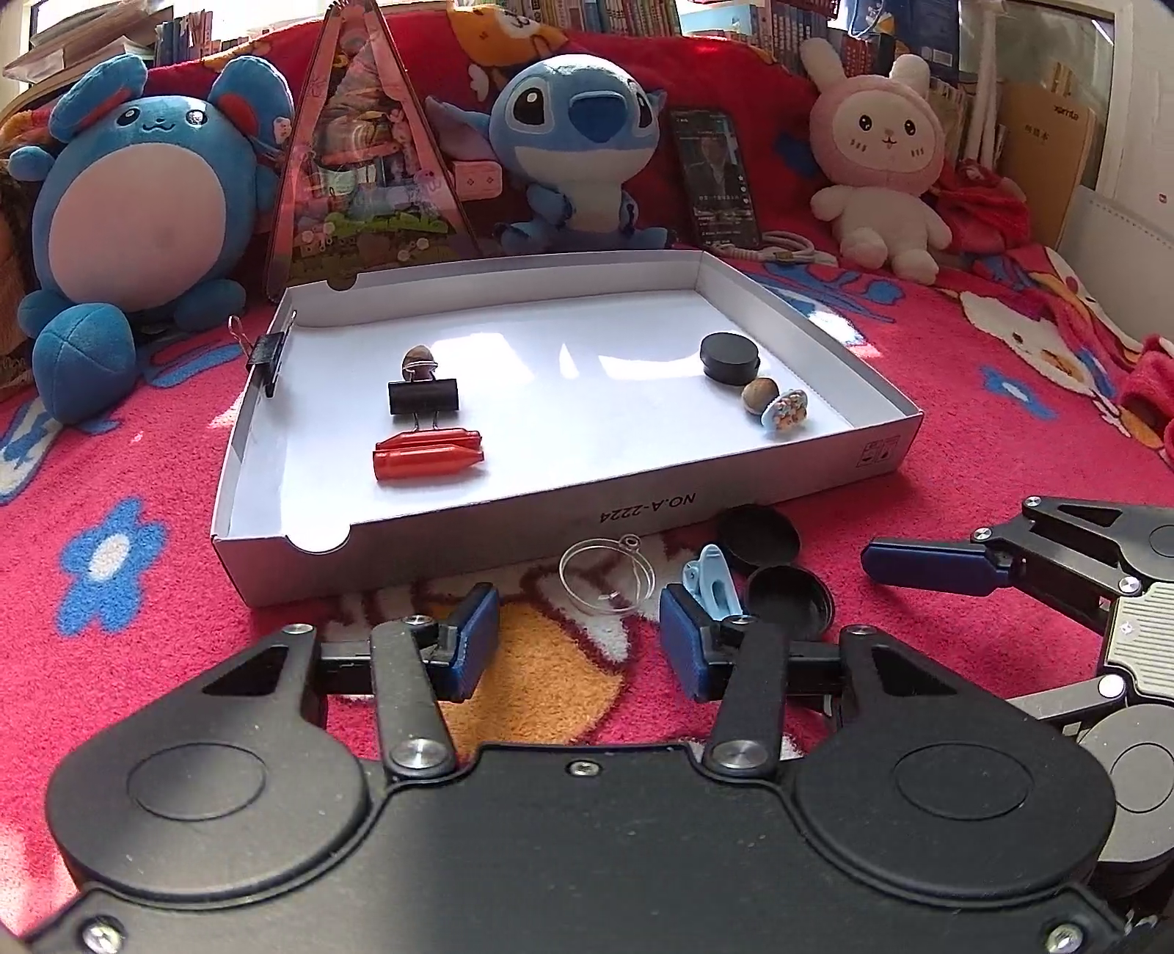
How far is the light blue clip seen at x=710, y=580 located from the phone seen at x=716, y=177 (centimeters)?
48.4 centimeters

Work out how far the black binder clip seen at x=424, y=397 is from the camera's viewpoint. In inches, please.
9.6 inches

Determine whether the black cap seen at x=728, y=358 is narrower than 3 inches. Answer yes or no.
Yes

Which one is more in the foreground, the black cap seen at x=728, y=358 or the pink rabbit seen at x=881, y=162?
The black cap

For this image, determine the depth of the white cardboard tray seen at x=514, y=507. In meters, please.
0.170 meters

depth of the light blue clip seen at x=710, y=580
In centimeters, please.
17.4 centimeters

